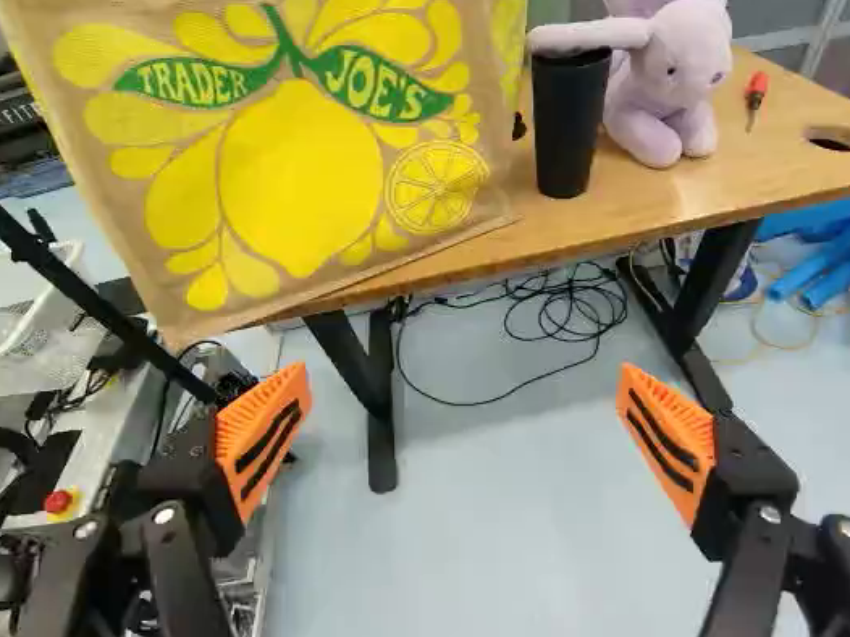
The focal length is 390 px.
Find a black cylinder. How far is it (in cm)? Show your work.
Pixel: (568, 83)
Edge pixels: (535, 123), (598, 123)
Size in pixels = 598 - 535 = 63 px
True size ~ 7.2 cm
Distance = focal length * true size / size in pixels = 390 * 7.2 / 63 = 44.6 cm
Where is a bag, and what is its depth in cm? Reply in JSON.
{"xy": [280, 125], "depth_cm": 40.0}
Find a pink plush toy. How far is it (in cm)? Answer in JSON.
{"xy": [668, 23], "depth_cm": 45.4}
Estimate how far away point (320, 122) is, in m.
0.410
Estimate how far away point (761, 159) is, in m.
0.530
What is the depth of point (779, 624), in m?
0.707
